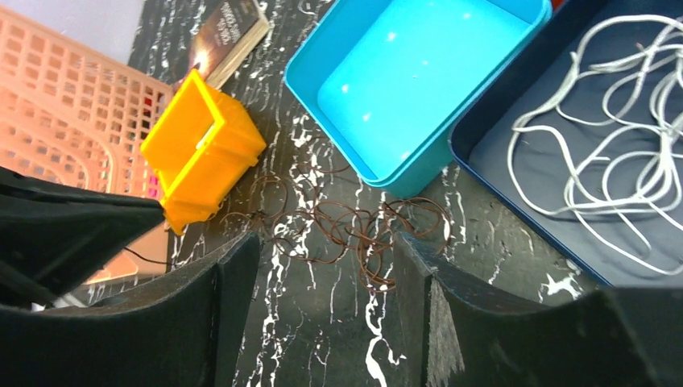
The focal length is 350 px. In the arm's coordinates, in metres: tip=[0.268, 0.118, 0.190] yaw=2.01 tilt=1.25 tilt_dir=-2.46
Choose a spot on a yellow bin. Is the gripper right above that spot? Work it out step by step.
Yellow bin: at (204, 144)
Where the gripper would land: (453, 268)
Error right in the picture: about -0.238 m
Error up in the picture: about 0.145 m
Picture right, in the arm's axes = (cos(yaw), sin(yaw)) = (cos(2.01), sin(2.01)) = (-0.425, 0.905)
Picture up, in the arm's axes = (-sin(yaw), cos(yaw)) = (-0.905, -0.425)
Move = error right * picture right + error up * picture up = -0.238 * (-0.425, 0.905) + 0.145 * (-0.905, -0.425) = (-0.030, -0.277) m
New position = tip + move = (0.268, 0.118) + (-0.030, -0.277) = (0.238, -0.159) m
Length of the move = sqrt((-0.030)^2 + (-0.277)^2) = 0.279 m
Lined up (within 0.02 m)? 0.279 >= 0.02, so no
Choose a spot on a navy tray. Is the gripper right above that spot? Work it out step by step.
Navy tray: at (525, 85)
Where the gripper would land: (453, 268)
Error right in the picture: about 0.076 m
Error up in the picture: about 0.134 m
Picture right, in the arm's axes = (cos(yaw), sin(yaw)) = (cos(2.01), sin(2.01)) = (-0.425, 0.905)
Picture up, in the arm's axes = (-sin(yaw), cos(yaw)) = (-0.905, -0.425)
Move = error right * picture right + error up * picture up = 0.076 * (-0.425, 0.905) + 0.134 * (-0.905, -0.425) = (-0.154, 0.012) m
New position = tip + move = (0.268, 0.118) + (-0.154, 0.012) = (0.114, 0.130) m
Length of the move = sqrt((-0.154)^2 + 0.012^2) = 0.154 m
Lined up (within 0.02 m)? 0.154 >= 0.02, so no
